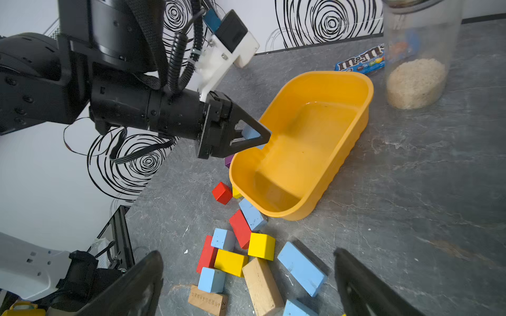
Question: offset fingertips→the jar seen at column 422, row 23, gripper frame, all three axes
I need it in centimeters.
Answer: 17.7 to the right / 12.1 up / 15.6 forward

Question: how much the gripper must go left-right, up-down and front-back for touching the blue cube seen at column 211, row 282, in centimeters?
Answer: 5.8 to the left / 20.1 down / 10.3 forward

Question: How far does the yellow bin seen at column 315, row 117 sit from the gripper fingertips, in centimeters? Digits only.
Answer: 31.3

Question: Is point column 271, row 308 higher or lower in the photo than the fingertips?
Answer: lower

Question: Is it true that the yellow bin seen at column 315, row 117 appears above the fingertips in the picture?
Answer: yes

